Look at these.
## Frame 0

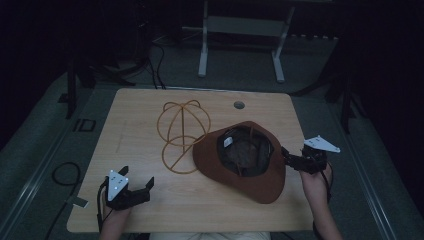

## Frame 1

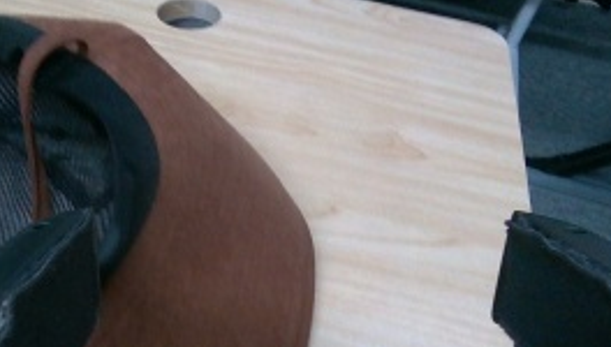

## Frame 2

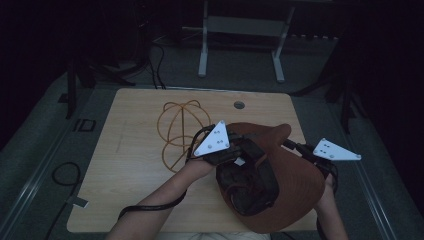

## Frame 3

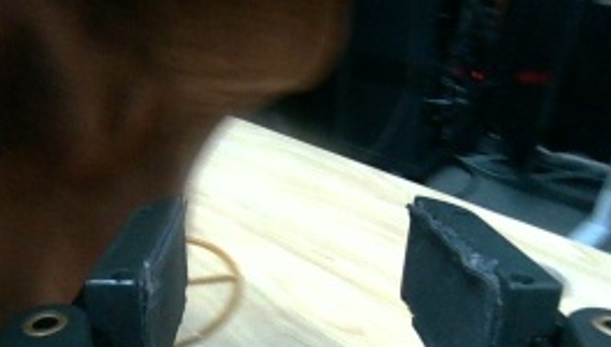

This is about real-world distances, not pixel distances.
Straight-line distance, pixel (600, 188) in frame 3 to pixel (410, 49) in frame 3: 912 mm.
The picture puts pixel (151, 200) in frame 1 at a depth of 171 mm.
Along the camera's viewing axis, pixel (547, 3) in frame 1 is 2039 mm out.
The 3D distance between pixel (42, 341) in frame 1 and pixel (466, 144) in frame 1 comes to 305 mm.
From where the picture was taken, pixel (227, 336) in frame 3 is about 377 mm away.
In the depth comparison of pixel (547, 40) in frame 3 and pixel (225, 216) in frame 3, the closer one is pixel (225, 216) in frame 3.
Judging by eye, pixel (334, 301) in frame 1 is 234 mm from the camera.
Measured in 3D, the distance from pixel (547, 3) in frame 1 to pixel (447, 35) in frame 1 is 1852 mm.
